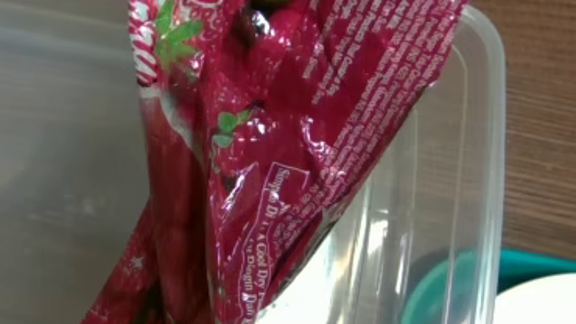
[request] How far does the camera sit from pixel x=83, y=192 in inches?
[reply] About 9.8 inches.
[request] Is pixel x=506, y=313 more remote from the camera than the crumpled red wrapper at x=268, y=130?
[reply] Yes.
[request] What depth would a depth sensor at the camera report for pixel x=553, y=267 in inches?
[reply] About 10.9 inches.
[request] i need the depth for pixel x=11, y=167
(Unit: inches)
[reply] About 9.6 inches.
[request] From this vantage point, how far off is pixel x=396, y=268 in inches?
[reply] About 10.5 inches.
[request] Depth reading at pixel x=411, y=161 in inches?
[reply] About 11.1 inches.
